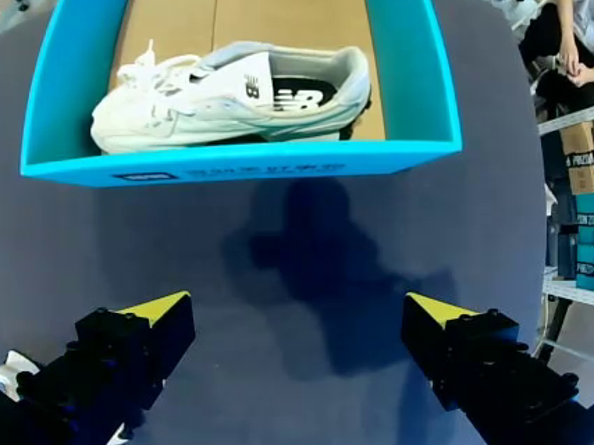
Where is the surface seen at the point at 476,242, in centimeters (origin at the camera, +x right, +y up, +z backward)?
(25.0, -3.4, -35.5)

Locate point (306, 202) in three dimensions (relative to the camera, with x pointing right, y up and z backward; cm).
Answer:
(1.1, 2.3, -33.0)

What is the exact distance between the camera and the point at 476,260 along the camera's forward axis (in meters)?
0.36

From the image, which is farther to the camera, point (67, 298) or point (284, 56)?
point (67, 298)

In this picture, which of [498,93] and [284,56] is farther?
[498,93]

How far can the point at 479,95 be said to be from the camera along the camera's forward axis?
34.9 centimetres

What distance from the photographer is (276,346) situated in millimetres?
334

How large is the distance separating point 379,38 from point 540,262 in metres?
0.45

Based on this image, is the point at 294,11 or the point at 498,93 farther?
the point at 498,93

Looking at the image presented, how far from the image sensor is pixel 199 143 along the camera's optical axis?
247mm

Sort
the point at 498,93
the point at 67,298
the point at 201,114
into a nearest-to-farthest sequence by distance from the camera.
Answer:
the point at 201,114, the point at 67,298, the point at 498,93

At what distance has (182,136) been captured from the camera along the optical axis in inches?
9.40

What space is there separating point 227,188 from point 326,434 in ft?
1.23

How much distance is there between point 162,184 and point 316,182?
0.18 m

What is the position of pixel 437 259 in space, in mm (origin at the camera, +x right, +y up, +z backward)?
(182, -51, -350)

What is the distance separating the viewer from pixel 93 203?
0.31 meters

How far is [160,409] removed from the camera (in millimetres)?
325

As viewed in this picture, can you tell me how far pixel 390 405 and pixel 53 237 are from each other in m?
0.53

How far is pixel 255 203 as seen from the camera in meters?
0.32

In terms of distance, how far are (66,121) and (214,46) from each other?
0.658 ft

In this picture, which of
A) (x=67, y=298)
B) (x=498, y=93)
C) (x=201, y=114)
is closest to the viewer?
(x=201, y=114)

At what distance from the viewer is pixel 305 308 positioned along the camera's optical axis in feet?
1.10

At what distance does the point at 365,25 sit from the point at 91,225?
446mm
